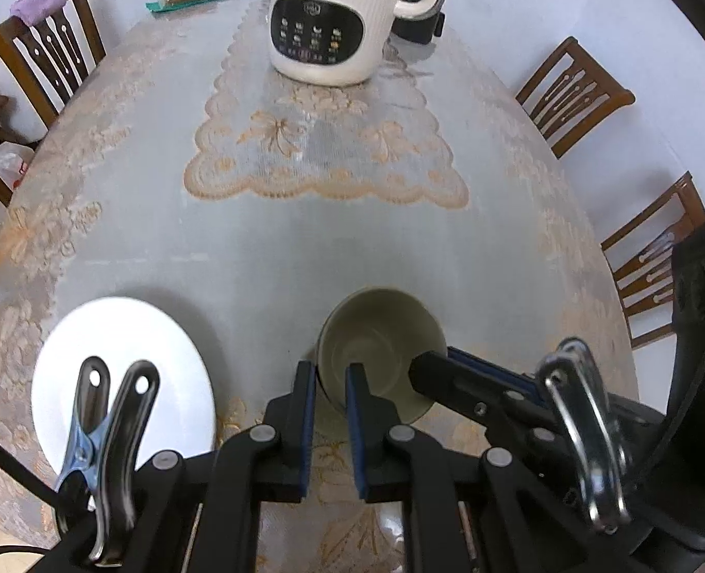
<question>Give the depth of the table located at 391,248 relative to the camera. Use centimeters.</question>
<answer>27.4</answer>
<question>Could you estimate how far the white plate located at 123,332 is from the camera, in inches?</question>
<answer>6.8</answer>
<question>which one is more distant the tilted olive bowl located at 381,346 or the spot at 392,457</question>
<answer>tilted olive bowl located at 381,346</answer>
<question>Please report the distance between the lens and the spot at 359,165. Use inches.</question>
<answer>12.1</answer>
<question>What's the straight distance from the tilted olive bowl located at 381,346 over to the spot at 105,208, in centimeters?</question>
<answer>27.8</answer>
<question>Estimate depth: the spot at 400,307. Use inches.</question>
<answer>5.4</answer>
